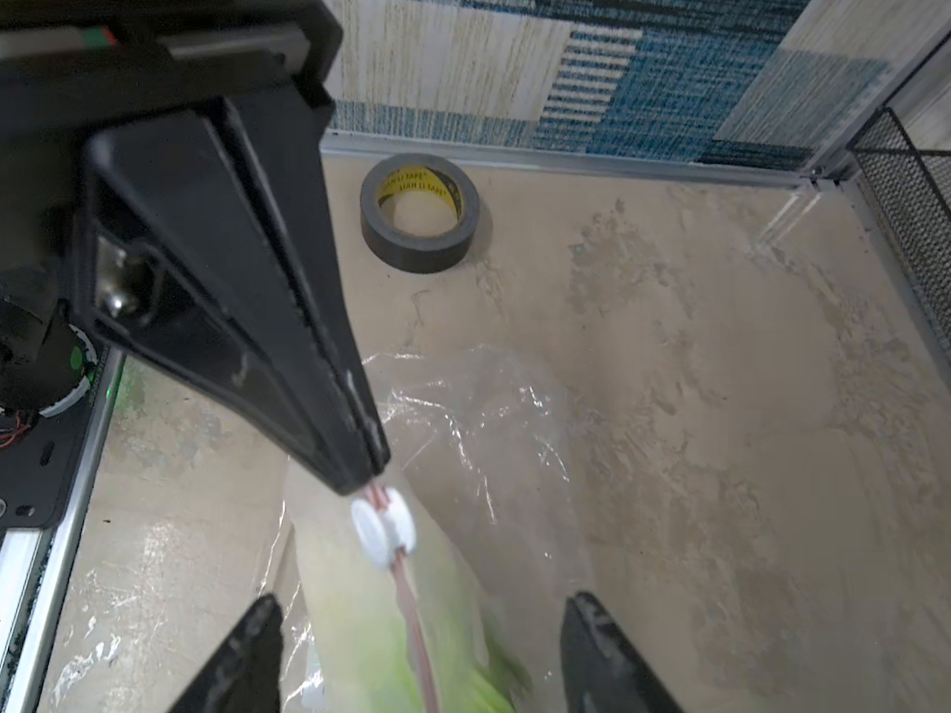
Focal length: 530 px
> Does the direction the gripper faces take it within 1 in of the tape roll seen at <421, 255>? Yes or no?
No
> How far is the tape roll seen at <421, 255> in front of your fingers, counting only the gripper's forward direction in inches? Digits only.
14.5
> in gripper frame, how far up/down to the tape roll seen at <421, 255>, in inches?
2.2 down
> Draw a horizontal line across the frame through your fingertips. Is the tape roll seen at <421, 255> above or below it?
Above
